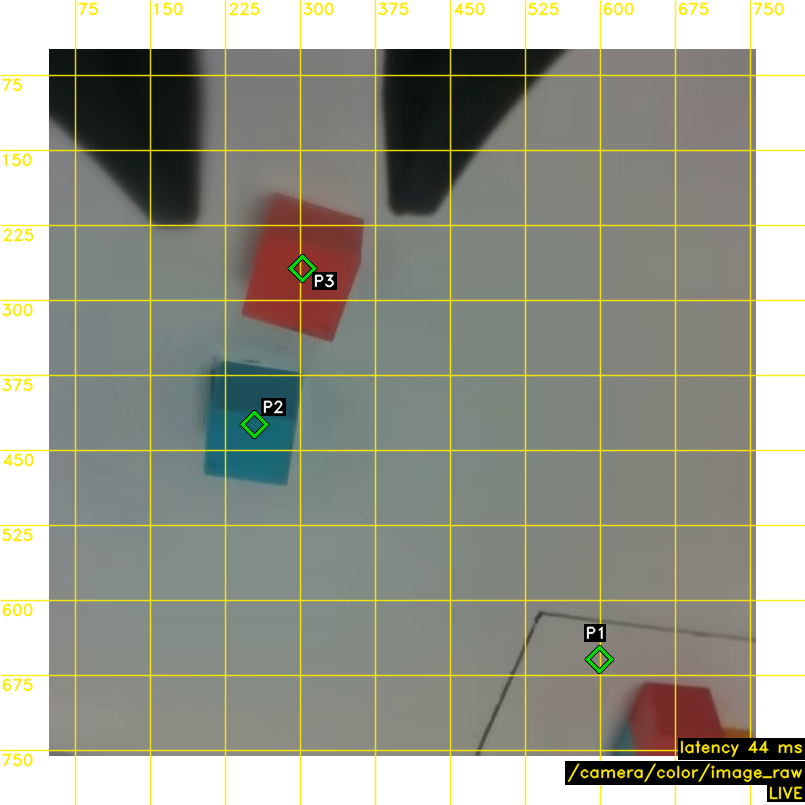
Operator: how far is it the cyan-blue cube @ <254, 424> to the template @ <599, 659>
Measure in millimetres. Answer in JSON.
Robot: {"estimate_mm": 285}
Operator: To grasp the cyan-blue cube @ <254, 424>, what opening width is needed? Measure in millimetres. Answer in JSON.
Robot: {"estimate_mm": 42}
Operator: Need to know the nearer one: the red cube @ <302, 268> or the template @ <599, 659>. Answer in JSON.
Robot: {"estimate": "red cube"}
